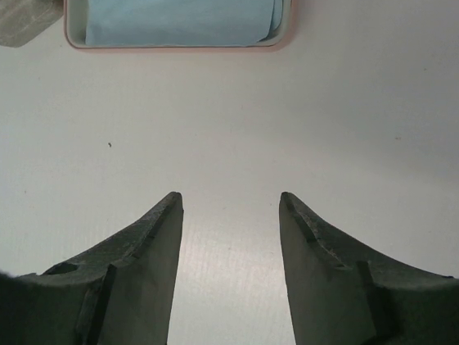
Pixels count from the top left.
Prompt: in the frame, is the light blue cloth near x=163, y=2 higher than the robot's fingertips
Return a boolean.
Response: true

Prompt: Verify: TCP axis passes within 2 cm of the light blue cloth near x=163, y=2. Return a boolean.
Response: false

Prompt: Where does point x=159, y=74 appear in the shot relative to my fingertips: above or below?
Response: above

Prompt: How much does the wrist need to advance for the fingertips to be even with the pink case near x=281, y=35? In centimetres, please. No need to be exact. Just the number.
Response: 10

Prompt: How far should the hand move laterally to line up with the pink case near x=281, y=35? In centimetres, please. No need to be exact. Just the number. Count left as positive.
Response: -3

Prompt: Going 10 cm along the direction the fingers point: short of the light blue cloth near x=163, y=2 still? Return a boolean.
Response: true

